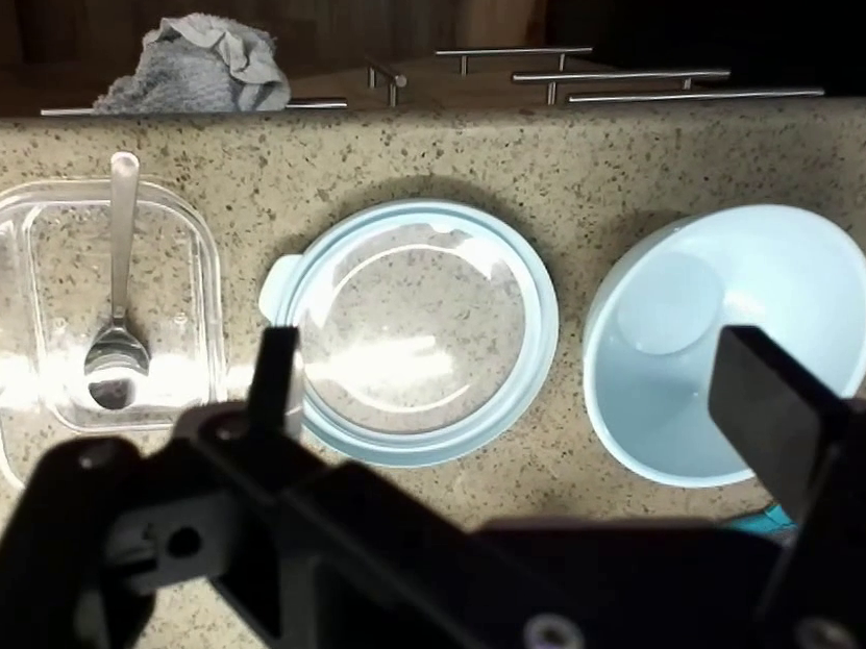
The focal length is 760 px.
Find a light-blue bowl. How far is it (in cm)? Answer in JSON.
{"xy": [793, 260], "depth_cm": 46.8}
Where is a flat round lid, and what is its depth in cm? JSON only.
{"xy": [548, 318], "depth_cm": 50.3}
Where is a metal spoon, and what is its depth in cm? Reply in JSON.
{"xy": [121, 251], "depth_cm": 41.7}
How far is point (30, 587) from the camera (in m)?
0.084
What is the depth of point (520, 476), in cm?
56.3
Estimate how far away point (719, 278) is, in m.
0.519
